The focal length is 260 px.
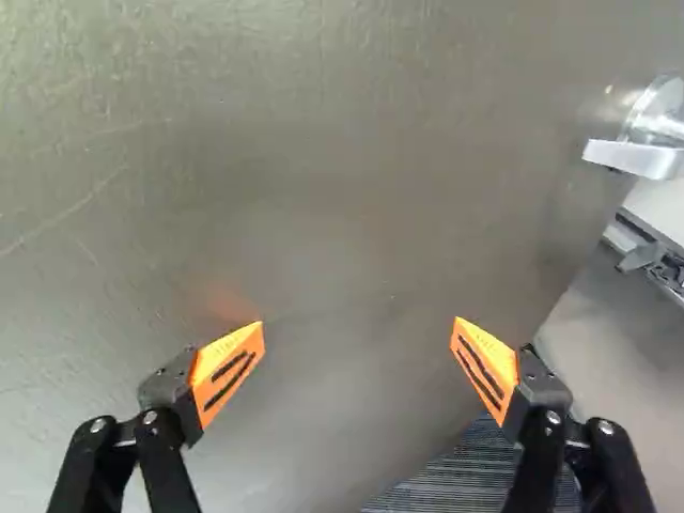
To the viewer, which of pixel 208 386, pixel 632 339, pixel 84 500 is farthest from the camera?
pixel 632 339

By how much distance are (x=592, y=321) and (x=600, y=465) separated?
113.5cm

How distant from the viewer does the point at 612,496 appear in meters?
0.08

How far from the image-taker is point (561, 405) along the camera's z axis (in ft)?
0.37

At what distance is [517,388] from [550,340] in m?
1.26

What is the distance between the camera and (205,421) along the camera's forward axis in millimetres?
123

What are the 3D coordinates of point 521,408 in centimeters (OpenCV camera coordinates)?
(7.5, 6.2, 11.1)

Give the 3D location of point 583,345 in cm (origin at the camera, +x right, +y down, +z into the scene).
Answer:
(86.1, 29.0, 93.1)

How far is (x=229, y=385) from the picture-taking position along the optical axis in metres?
0.15

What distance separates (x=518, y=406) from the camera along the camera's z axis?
0.11 m

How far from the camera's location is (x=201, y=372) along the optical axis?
0.12 m

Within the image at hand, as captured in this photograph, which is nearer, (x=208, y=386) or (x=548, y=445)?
(x=548, y=445)

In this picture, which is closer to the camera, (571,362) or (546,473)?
(546,473)

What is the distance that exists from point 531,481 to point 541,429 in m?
0.02

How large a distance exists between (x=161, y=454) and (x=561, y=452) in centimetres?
14.4

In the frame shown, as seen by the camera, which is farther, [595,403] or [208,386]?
[595,403]

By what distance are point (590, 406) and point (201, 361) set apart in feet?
4.12

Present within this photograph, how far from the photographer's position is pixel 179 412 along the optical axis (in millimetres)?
107

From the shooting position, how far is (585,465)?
3.90 inches

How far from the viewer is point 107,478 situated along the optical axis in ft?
0.29

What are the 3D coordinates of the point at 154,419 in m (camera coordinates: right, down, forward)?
(-0.078, 0.060, 0.099)

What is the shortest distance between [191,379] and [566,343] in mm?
1307

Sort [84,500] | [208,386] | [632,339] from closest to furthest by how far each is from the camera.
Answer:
[84,500], [208,386], [632,339]
